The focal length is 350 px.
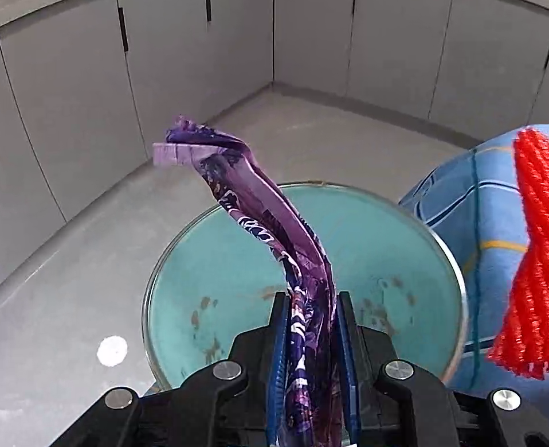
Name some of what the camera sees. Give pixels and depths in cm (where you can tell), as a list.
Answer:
- teal trash bin (207,276): 30.5 cm
- crumpled purple wrapper (275,241)

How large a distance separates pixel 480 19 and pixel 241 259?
4.360 feet

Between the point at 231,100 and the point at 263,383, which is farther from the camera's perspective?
the point at 231,100

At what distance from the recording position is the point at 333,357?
101 mm

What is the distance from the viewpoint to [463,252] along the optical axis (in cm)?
26.5

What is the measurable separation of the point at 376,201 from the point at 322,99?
151.3 cm

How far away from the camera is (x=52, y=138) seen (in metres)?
0.87

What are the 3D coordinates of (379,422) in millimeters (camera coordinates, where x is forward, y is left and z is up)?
(63, -21, -41)

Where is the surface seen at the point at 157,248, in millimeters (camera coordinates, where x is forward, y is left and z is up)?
(1068, 367, -77)

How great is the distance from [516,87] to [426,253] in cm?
130.8

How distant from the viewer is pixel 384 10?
1.21 metres

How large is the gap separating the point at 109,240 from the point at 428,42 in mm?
1411

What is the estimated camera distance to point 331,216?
0.32 meters

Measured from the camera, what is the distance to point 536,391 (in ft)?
0.49

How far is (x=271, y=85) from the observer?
177.0 cm

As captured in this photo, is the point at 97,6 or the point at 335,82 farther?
the point at 335,82

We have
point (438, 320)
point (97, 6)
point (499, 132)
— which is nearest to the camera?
point (438, 320)

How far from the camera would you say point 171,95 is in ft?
4.01
